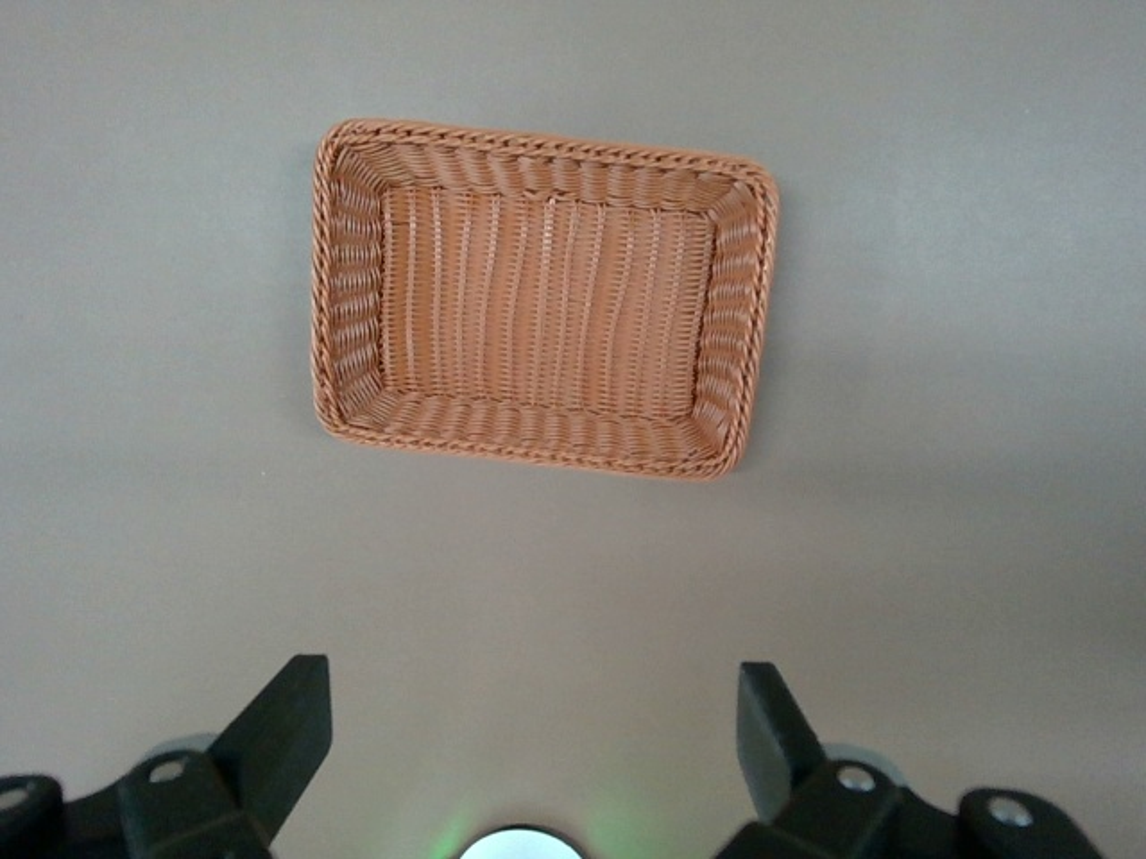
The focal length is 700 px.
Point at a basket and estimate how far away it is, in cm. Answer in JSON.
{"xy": [534, 299], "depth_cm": 58.6}
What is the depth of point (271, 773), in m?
0.12
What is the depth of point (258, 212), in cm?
57.9
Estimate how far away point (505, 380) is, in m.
0.60
